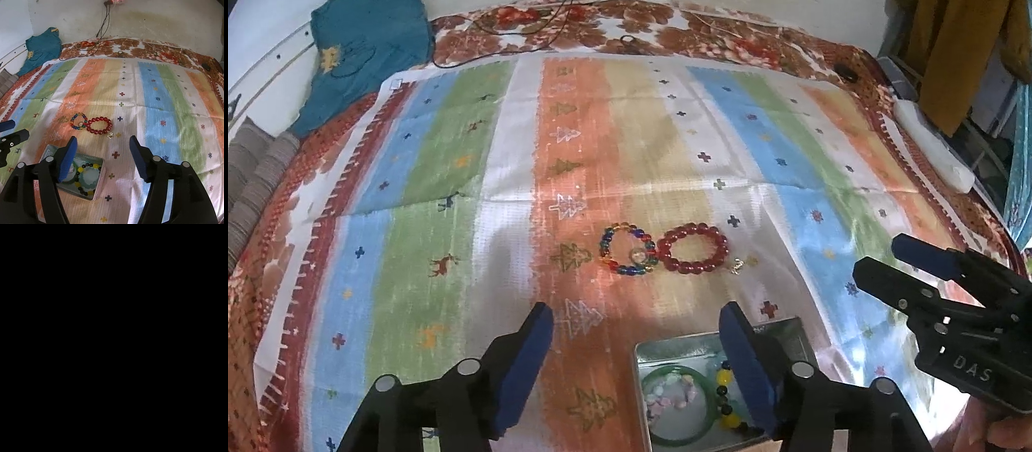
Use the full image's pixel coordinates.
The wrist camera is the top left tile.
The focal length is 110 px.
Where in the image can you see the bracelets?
(100, 125)

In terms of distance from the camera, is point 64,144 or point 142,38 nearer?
point 64,144

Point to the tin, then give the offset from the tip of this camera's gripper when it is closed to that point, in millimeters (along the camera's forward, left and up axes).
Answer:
(99, 185), offset (38, 14, -103)

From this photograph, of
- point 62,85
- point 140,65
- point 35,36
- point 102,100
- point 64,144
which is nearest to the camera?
point 64,144

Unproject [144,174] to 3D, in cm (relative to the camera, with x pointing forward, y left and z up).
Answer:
(7.3, -2.7, -5.0)

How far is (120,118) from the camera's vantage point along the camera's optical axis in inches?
12.99

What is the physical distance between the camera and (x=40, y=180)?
0.156ft

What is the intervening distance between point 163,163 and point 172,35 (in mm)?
1041

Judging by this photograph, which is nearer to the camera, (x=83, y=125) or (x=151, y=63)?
(x=83, y=125)

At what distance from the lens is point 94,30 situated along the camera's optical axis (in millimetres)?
754

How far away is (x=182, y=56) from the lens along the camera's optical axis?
0.621 meters

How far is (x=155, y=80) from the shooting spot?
0.462 m

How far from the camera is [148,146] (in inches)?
10.58

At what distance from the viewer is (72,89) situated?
43.6 cm

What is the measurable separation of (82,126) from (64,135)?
0.211 feet

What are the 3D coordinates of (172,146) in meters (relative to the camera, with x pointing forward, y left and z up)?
(0.262, -0.179, -0.098)

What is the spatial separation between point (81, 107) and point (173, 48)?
905 mm

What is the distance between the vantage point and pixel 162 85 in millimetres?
442

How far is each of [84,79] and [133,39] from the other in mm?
632
